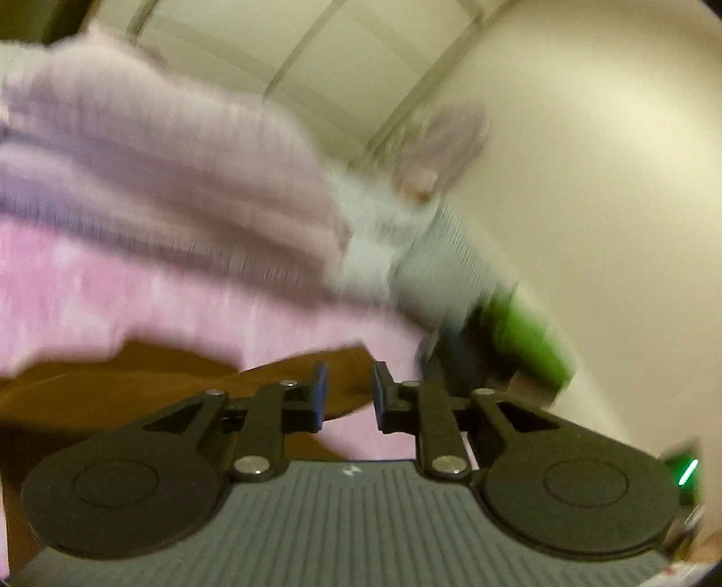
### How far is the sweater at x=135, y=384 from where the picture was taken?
Roughly 348 millimetres from the viewpoint.

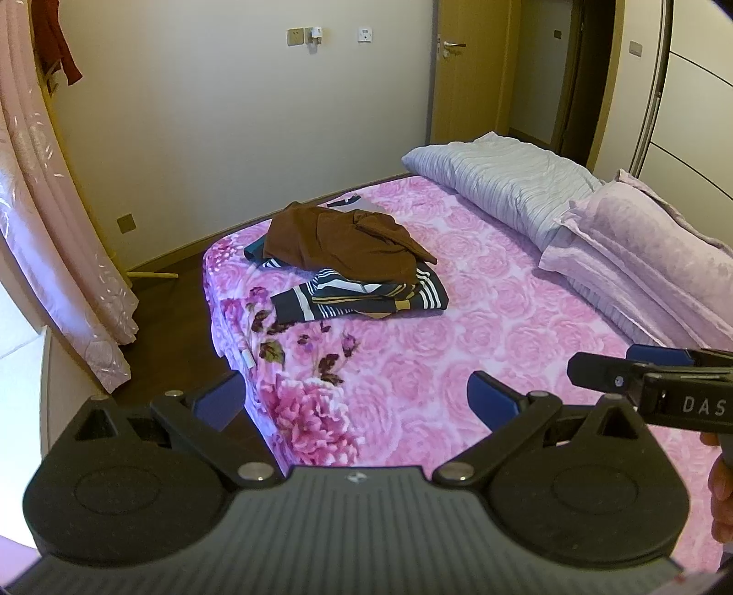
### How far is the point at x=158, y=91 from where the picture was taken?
Roughly 1130 millimetres from the viewpoint.

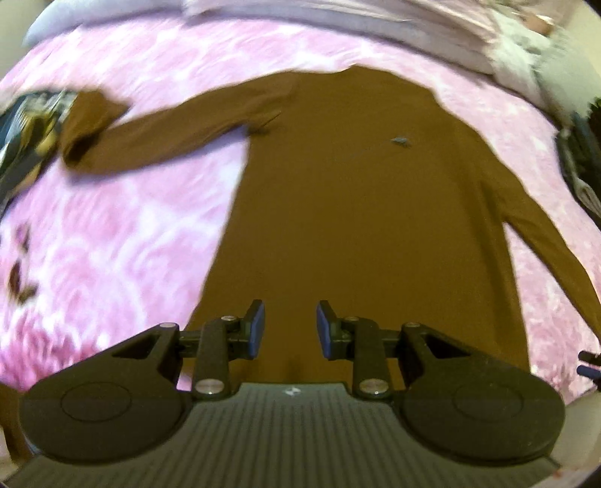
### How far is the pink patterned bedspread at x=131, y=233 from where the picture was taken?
Roughly 278 millimetres from the viewpoint.

